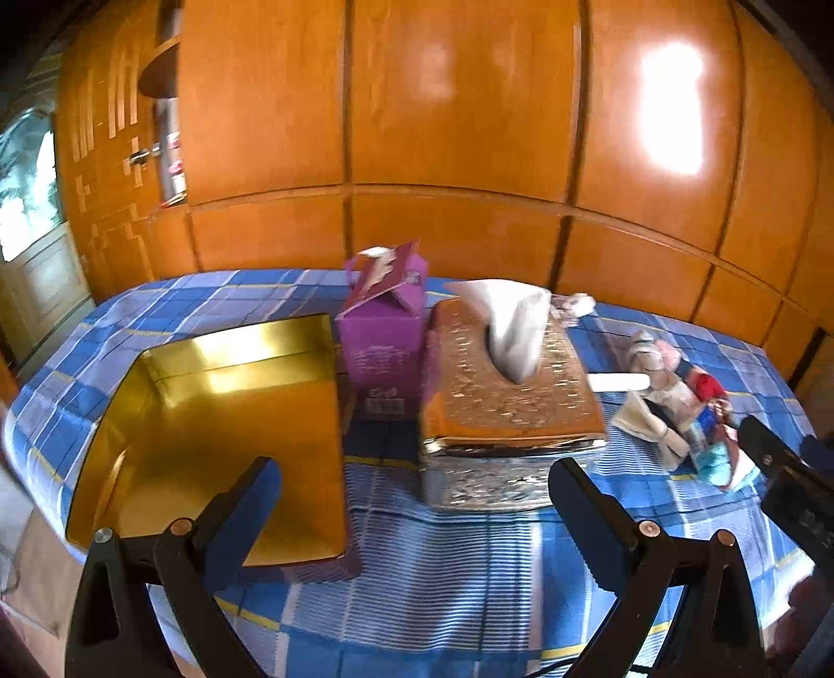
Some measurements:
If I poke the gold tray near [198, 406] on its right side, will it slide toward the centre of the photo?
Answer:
no
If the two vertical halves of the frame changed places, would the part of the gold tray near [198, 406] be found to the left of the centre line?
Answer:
no
